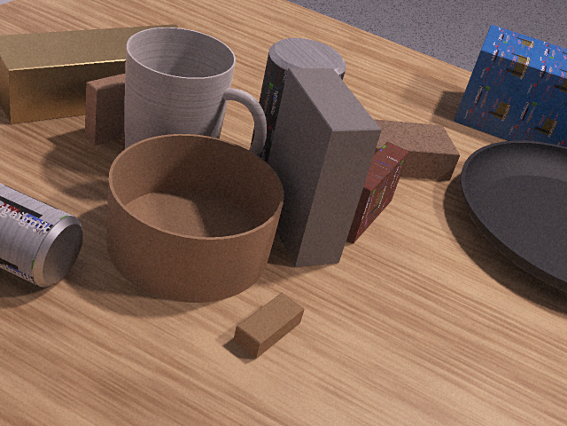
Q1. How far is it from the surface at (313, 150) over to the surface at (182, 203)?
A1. 13.2 cm.

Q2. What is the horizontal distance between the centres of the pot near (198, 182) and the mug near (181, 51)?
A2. 11.1 cm.

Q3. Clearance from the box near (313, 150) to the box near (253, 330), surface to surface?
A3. 4.8 cm.

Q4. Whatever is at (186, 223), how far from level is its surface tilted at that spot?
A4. 0 deg.

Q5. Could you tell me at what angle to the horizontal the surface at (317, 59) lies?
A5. 0 deg.

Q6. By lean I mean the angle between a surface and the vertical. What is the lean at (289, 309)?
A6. 90 deg.

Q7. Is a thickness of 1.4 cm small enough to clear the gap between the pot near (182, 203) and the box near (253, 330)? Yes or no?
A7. Yes.

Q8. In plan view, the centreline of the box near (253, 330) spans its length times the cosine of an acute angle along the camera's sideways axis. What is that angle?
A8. 51 deg.

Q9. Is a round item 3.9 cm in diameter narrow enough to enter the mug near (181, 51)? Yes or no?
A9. Yes.

